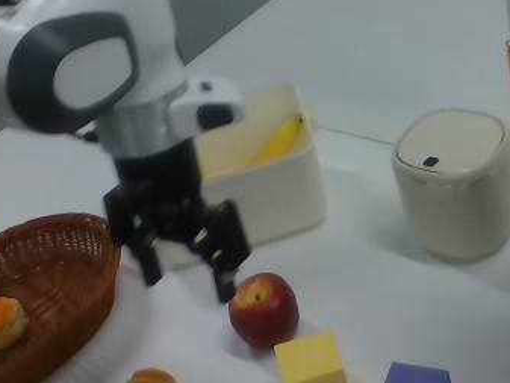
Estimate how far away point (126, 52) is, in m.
0.714
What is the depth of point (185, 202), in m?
0.820
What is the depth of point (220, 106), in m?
0.792
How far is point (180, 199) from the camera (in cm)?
81.2
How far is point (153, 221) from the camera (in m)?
0.846
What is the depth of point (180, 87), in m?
0.785
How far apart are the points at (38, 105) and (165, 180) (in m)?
0.161
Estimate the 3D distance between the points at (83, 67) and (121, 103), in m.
0.082
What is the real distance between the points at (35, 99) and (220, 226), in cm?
21.4
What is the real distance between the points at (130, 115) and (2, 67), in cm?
12.7
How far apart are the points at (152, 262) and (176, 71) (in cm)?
22.3
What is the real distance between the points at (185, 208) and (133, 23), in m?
0.182
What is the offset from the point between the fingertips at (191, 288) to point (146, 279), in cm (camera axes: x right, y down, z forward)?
-4.6, -0.7, 1.2
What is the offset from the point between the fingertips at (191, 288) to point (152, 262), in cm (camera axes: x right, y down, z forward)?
-4.1, -2.3, 1.4
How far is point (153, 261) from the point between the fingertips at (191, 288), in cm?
4.9
